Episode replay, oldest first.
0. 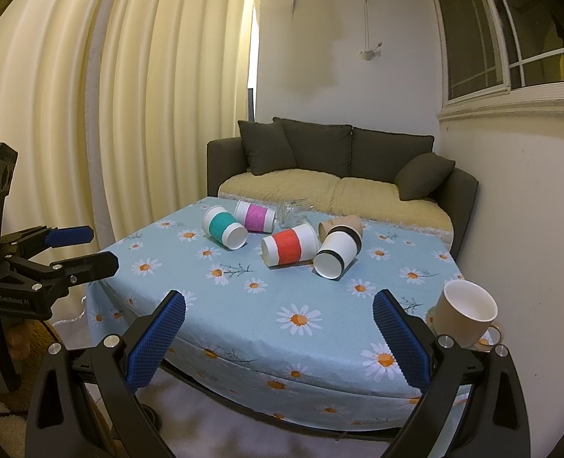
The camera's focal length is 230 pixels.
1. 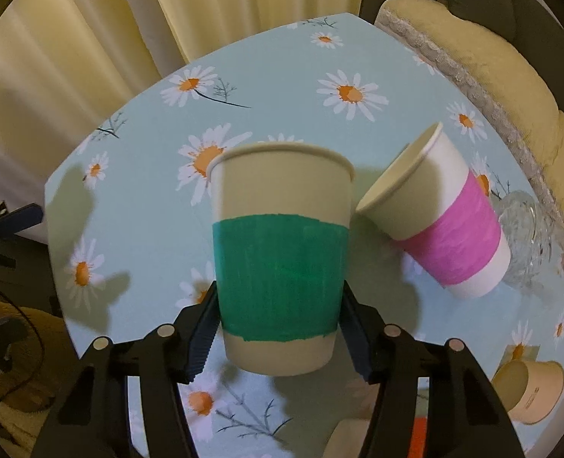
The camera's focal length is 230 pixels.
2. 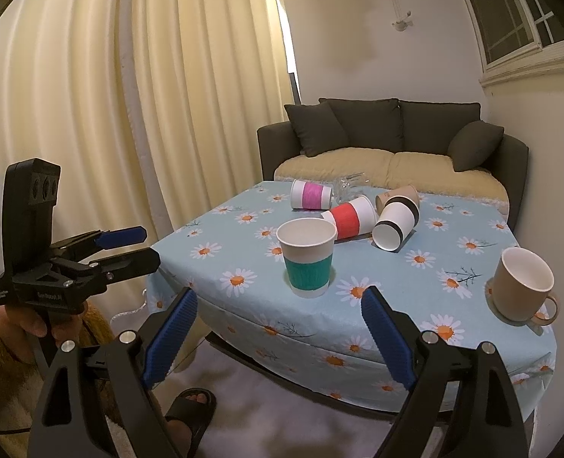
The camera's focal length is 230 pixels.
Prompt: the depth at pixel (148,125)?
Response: 788 millimetres

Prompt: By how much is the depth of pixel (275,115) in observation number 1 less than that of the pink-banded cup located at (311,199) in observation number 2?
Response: 360 millimetres

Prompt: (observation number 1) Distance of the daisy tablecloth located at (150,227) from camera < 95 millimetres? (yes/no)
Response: no

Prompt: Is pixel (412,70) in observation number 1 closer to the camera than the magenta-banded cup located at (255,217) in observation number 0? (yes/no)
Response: yes

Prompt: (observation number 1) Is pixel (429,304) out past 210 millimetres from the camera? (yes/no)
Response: no

